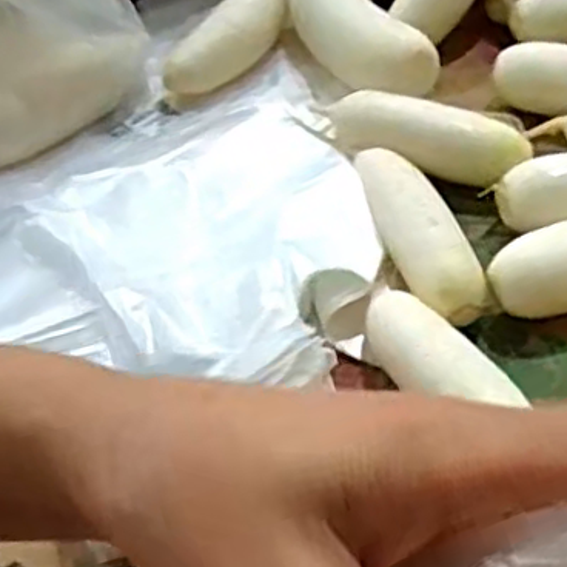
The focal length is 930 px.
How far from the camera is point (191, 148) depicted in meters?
0.69

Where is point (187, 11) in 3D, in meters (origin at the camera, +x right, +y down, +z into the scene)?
(-0.083, -0.236, 0.824)

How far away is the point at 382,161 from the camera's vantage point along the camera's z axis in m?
0.66

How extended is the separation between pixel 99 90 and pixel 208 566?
59.5cm

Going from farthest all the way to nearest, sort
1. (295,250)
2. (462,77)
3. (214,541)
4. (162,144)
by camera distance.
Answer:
(462,77)
(162,144)
(295,250)
(214,541)

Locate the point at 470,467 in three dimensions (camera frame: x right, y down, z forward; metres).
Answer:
(0.037, 0.037, 0.181)

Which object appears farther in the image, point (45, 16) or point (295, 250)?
point (45, 16)

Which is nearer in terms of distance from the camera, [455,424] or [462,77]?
[455,424]

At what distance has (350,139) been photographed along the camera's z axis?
70.2 cm

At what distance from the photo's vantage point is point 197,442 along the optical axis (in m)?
0.20

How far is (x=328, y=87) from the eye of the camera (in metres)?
0.78

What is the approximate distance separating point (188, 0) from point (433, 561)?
0.71 meters

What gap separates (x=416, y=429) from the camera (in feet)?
0.62

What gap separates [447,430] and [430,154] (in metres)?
0.50

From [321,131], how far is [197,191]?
0.12 metres

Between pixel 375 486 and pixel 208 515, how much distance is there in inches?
1.33

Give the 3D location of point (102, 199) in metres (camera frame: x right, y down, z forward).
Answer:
(-0.123, -0.057, 0.652)

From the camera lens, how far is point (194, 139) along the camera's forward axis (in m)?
0.69

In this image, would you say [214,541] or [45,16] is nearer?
[214,541]

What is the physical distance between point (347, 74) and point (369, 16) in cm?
4.9

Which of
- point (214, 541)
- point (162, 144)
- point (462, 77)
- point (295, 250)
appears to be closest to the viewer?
point (214, 541)

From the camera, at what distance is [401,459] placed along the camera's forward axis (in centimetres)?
18.5

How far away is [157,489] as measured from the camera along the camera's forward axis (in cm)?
19.2
